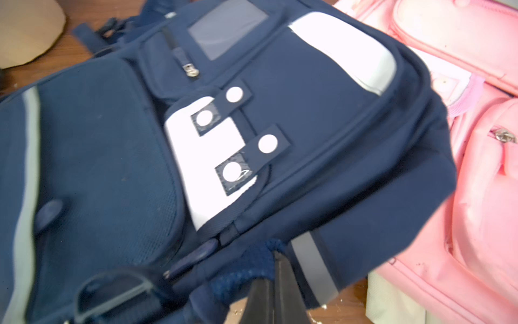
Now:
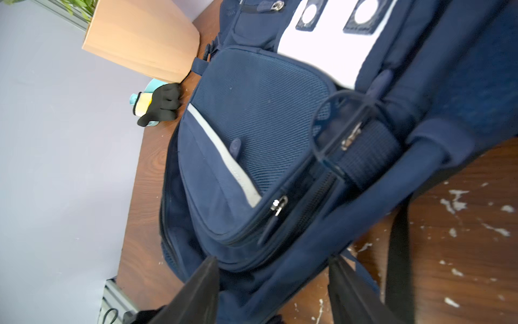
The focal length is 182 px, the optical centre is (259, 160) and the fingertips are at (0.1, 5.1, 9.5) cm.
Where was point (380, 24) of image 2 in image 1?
[235, 192]
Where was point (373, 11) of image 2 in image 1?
[235, 178]
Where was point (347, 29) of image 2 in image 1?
[217, 172]
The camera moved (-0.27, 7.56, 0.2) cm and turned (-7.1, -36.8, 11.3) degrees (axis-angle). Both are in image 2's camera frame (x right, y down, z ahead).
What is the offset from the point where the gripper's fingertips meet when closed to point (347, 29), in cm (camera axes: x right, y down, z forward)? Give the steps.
Same point in image 1: (217, 172)
Lens distortion: small
With the camera's turn undone = (217, 172) rotated by (7.1, 36.8, -11.3) degrees = (340, 145)
Parallax in y = 145 − 29 = 116 px
Pixels from centre = 145 − 160 = -15 px
Depth = (focal length × move down − pixels from centre × move ahead) / parallax = (182 × 7.56 − (-15) × 0.2) / 116 = (1375.92 − (-3)) / 116 = 1378.92 / 116 = 11.9 cm
Right of the camera ≈ 5.8 cm
Down from the camera ≈ -8.0 cm
From the fingertips = (right, down, depth) − fingertips = (5.8, -8.0, 11.9) − (0.1, 5.1, 9.5) = (5.7, -13.1, 2.4) cm
Between the fingers? no
